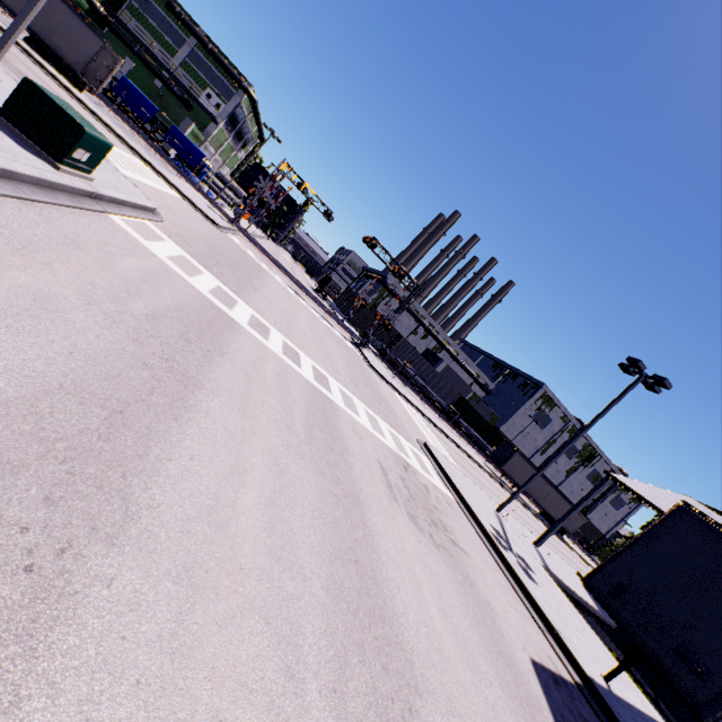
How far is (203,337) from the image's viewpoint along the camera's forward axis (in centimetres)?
754

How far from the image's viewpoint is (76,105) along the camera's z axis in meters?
19.6

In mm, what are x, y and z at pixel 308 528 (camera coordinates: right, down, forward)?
(-728, 2326, 5012)

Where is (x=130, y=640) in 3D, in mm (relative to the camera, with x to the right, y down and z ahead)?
(-1541, 1866, 2412)

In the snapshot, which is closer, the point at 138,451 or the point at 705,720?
the point at 138,451

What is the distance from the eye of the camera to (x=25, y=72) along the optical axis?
15.8 metres

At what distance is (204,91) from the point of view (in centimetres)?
5066

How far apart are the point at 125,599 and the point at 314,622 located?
1.96m

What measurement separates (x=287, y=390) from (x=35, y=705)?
23.5 feet

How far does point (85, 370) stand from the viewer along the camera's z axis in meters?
4.09

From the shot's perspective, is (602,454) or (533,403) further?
(602,454)

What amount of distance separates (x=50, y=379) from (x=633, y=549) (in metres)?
10.8

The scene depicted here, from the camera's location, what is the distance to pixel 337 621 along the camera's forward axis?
4035 mm

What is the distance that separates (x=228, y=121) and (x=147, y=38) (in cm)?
1249

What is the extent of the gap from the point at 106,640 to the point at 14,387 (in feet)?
7.65

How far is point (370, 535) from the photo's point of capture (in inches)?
247

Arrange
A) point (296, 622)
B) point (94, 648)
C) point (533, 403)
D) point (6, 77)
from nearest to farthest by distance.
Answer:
point (94, 648)
point (296, 622)
point (6, 77)
point (533, 403)

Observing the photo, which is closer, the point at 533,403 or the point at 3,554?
the point at 3,554

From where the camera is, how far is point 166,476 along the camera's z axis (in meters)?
3.78

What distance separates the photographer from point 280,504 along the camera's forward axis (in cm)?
494

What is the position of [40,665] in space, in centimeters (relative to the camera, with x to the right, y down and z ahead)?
(-178, 169, 200)

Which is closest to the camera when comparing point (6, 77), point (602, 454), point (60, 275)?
point (60, 275)

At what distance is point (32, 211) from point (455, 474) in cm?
1729
